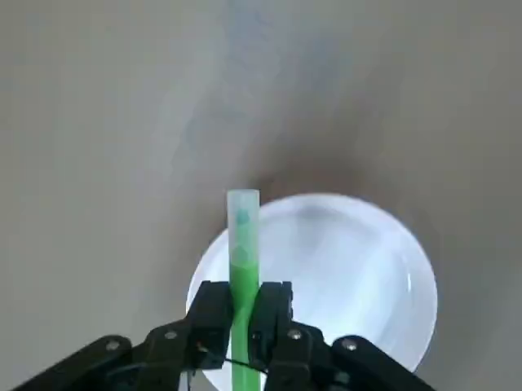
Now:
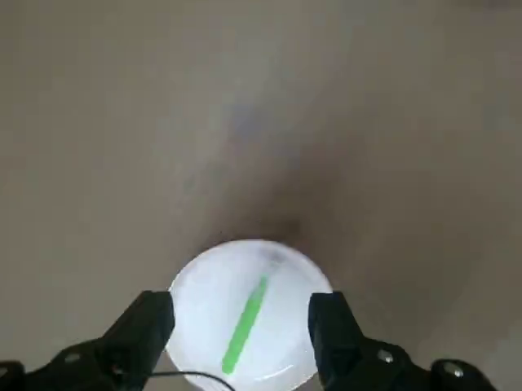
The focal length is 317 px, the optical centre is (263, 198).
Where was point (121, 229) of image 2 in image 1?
[107, 219]
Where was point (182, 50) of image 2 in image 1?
out of view
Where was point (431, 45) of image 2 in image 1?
out of view
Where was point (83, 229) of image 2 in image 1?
[56, 229]
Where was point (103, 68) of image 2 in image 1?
out of view
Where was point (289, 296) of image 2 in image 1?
[358, 269]
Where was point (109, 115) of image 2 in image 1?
[53, 58]
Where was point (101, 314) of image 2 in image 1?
hidden
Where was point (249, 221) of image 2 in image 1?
[282, 173]
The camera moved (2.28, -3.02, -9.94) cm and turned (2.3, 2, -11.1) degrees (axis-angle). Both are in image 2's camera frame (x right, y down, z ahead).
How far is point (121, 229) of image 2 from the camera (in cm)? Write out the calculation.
Same point in image 1: (107, 219)
Lens distortion: small
With the camera's turn undone = (107, 219) rotated by (-2.3, -2, 11.1) degrees = (90, 200)
Shift in x = 90 - 121 = -31 px
Pixels from centre = 90 - 263 = -173 px
Depth = (focal length × move right - pixels from centre × move ahead) / shift = (317 × 2.28 - (-173) × (-9.94)) / (-31) = (722.76 - 1719.62) / (-31) = -996.86 / (-31) = 32.2 cm
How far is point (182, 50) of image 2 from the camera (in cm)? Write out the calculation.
Same point in image 1: out of view, so can't triangulate
Depth ≈ 30.4 cm
